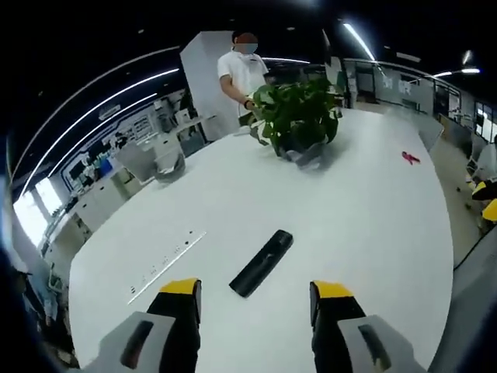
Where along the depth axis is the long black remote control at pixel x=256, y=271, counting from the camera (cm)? ~27.1 cm
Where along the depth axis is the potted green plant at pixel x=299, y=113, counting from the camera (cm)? ~46.5 cm
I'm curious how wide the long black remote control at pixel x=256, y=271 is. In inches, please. ~1.6 in
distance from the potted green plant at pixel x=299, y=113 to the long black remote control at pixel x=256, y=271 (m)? ~0.470 m
